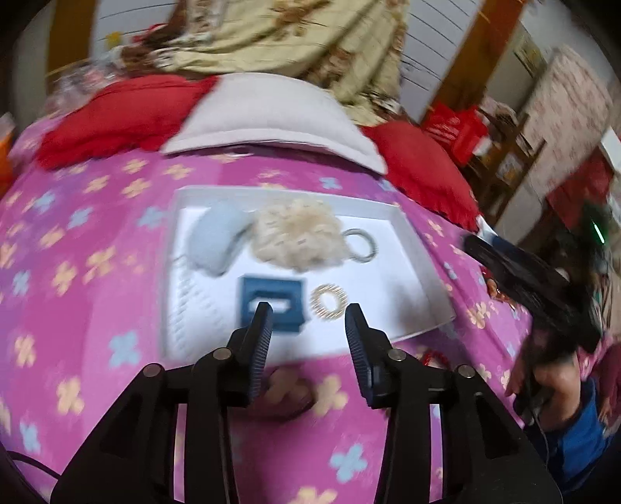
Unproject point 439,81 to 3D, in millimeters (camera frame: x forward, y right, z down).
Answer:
(918, 740, -962)

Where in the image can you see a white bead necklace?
[181,308]

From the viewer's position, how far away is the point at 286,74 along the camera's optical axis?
2.159 feet

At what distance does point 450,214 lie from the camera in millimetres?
492

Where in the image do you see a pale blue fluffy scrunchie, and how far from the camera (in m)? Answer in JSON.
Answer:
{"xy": [217, 240], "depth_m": 0.214}

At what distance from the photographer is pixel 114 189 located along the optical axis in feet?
0.857

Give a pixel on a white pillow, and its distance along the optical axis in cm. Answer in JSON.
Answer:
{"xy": [267, 115], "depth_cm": 36.4}

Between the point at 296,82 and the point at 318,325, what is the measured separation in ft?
1.627

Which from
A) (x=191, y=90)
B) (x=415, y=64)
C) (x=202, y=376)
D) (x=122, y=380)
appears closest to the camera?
(x=202, y=376)

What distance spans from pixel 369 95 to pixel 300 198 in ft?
2.932

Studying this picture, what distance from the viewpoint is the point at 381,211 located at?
38.2 cm

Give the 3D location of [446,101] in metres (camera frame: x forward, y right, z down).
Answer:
(1.008, 0.813, -0.889)

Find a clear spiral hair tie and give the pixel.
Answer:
(330, 303)

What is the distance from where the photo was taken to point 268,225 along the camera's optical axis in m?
0.266

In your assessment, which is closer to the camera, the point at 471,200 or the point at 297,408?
the point at 297,408

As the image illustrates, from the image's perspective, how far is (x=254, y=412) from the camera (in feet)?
0.564

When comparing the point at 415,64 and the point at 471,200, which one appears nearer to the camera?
the point at 471,200

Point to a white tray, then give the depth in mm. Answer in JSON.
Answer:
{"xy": [411, 247], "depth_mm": 352}

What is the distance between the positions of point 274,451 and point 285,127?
0.452 metres

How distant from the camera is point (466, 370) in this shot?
0.213 ft

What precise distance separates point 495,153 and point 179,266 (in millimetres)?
1399

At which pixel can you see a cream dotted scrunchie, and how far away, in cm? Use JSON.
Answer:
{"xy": [298, 236], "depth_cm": 25.8}

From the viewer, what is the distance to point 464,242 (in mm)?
181
